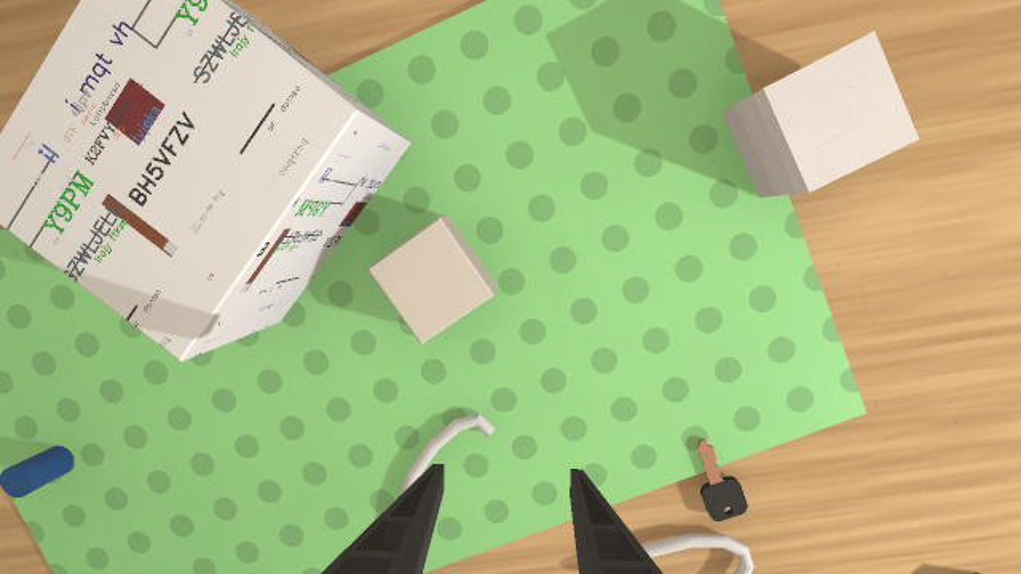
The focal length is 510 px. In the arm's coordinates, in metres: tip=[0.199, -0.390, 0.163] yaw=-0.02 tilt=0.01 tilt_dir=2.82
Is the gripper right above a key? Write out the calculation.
Key: at (720, 488)
Going straight down, the gripper lands at: (520, 359)
Gap right in the picture: about 0.093 m
Gap up in the picture: about -0.057 m
Picture right, in the arm's axes = (cos(yaw), sin(yaw)) = (cos(-0.02), sin(-0.02)) = (1.000, -0.020)
Picture up, in the arm's axes = (-sin(yaw), cos(yaw)) = (0.020, 1.000)
Move = gap right * picture right + gap up * picture up = 0.093 * (1.000, -0.020) + (-0.057) * (0.020, 1.000) = (0.092, -0.059) m
New position = tip + move = (0.199, -0.390) + (0.092, -0.059) = (0.291, -0.449) m
Length of the move = sqrt(0.092^2 + (-0.059)^2) = 0.109 m
Lined up (within 0.02 m)? 0.109 >= 0.02, so no
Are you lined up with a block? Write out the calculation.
Block: at (433, 279)
Going straight down, the gripper lands at: (520, 359)
Gap right in the picture: about -0.036 m
Gap up in the picture: about 0.039 m
Picture right, in the arm's axes = (cos(yaw), sin(yaw)) = (cos(-0.02), sin(-0.02)) = (1.000, -0.020)
Picture up, in the arm's axes = (-sin(yaw), cos(yaw)) = (0.020, 1.000)
Move = gap right * picture right + gap up * picture up = -0.036 * (1.000, -0.020) + 0.039 * (0.020, 1.000) = (-0.035, 0.040) m
New position = tip + move = (0.199, -0.390) + (-0.035, 0.040) = (0.164, -0.350) m
Length of the move = sqrt((-0.035)^2 + 0.040^2) = 0.053 m
Lined up (within 0.02 m)? 0.053 >= 0.02, so no
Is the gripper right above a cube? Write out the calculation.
Cube: at (822, 121)
Going straight down, the gripper lands at: (520, 359)
Gap right in the picture: about 0.104 m
Gap up in the picture: about 0.100 m
Picture right, in the arm's axes = (cos(yaw), sin(yaw)) = (cos(-0.02), sin(-0.02)) = (1.000, -0.020)
Picture up, in the arm's axes = (-sin(yaw), cos(yaw)) = (0.020, 1.000)
Move = gap right * picture right + gap up * picture up = 0.104 * (1.000, -0.020) + 0.100 * (0.020, 1.000) = (0.106, 0.098) m
New position = tip + move = (0.199, -0.390) + (0.106, 0.098) = (0.305, -0.292) m
Length of the move = sqrt(0.106^2 + 0.098^2) = 0.144 m
Lined up (within 0.02 m)? 0.144 >= 0.02, so no
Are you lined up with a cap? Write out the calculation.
Cap: at (37, 471)
Going straight down, the gripper lands at: (520, 359)
Gap right in the picture: about -0.221 m
Gap up in the picture: about -0.054 m
Picture right, in the arm's axes = (cos(yaw), sin(yaw)) = (cos(-0.02), sin(-0.02)) = (1.000, -0.020)
Picture up, in the arm's axes = (-sin(yaw), cos(yaw)) = (0.020, 1.000)
Move = gap right * picture right + gap up * picture up = -0.221 * (1.000, -0.020) + (-0.054) * (0.020, 1.000) = (-0.222, -0.050) m
New position = tip + move = (0.199, -0.390) + (-0.222, -0.050) = (-0.023, -0.440) m
Length of the move = sqrt((-0.222)^2 + (-0.050)^2) = 0.228 m
Lined up (within 0.02 m)? 0.228 >= 0.02, so no
